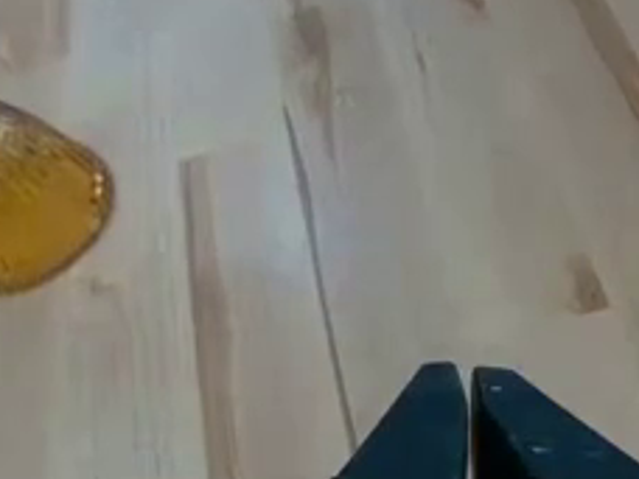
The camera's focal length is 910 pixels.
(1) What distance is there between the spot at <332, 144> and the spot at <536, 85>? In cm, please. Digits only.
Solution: 7.8
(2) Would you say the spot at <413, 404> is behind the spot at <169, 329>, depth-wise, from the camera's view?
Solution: no
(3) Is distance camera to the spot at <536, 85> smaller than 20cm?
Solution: no
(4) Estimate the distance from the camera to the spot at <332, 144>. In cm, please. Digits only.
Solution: 34.0
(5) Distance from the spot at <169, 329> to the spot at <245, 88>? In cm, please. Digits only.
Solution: 10.9
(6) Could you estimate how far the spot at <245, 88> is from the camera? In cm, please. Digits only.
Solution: 36.9
